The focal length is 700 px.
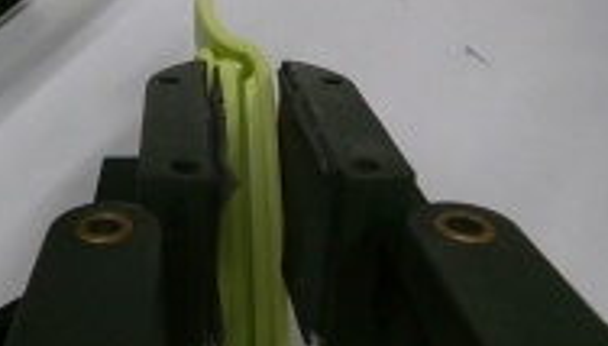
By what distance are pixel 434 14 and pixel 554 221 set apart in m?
0.05

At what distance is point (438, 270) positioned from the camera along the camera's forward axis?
0.07m

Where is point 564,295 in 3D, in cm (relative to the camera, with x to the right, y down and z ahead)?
(2.2, 1.0, 6.5)

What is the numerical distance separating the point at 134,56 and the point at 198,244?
0.07m

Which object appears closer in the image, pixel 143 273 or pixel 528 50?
pixel 143 273

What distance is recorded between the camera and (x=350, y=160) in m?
0.08

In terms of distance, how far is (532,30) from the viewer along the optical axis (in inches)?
6.02

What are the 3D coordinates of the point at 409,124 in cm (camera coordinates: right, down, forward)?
(1.9, -0.9, 13.8)

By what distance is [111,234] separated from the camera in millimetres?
69

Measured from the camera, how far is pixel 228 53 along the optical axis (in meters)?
0.10

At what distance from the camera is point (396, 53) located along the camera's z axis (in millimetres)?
144

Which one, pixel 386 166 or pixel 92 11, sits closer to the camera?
pixel 386 166

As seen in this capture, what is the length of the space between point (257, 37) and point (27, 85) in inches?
1.81

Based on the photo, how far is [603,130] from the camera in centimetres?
14.5

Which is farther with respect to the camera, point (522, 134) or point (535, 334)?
point (522, 134)

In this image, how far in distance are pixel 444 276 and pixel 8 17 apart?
4.09 inches

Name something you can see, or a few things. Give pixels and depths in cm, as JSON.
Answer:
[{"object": "thin lime-green plastic clip", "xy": [244, 221], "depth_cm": 9.3}]

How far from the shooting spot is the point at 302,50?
141 mm
